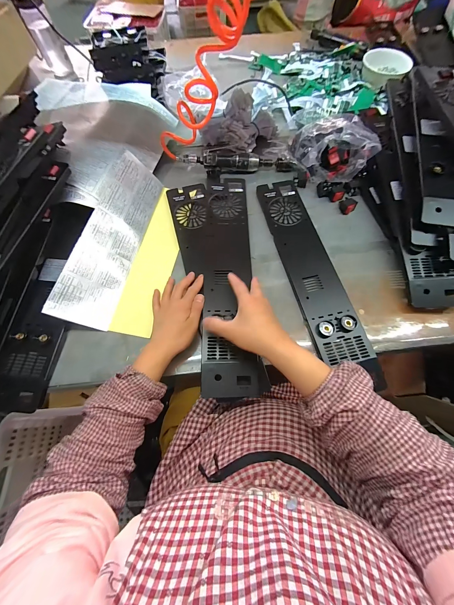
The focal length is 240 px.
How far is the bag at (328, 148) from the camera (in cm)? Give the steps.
Opposite edges: (359, 118), (306, 171)
Real size ≈ 17.2 cm
Size in the image = √((359 − 306)² + (171 − 118)²) = 75 px
Distance from the camera = focal length × real size / size in the image = 240 × 17.2 / 75 = 55.0 cm
